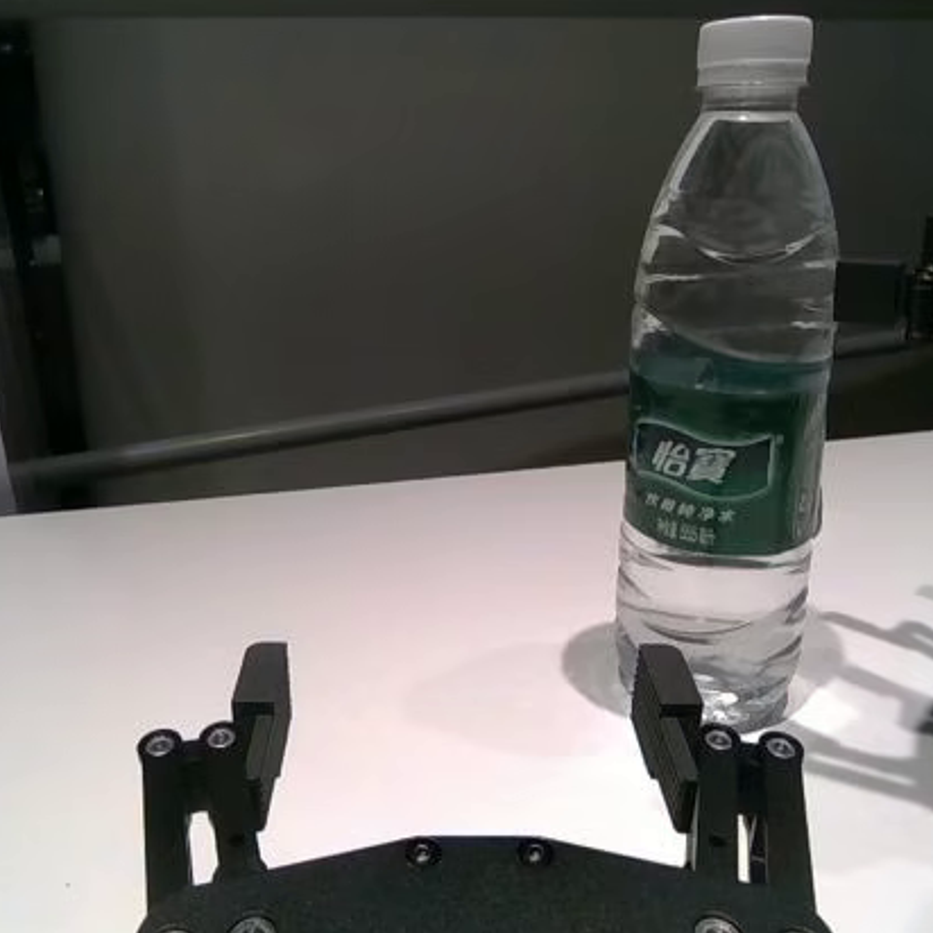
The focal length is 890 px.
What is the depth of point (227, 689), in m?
0.322
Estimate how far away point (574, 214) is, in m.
0.928
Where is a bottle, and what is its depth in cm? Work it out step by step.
Pixel: (732, 329)
Edge pixels: (629, 364), (828, 377)
Size in pixels = √((828 − 629)² + (377 − 364)²) = 199 px
Actual size ≈ 5.6 cm
Depth = focal length × actual size ÷ size in pixels = 890 × 5.6 ÷ 199 = 25.0 cm
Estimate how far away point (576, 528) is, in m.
0.446
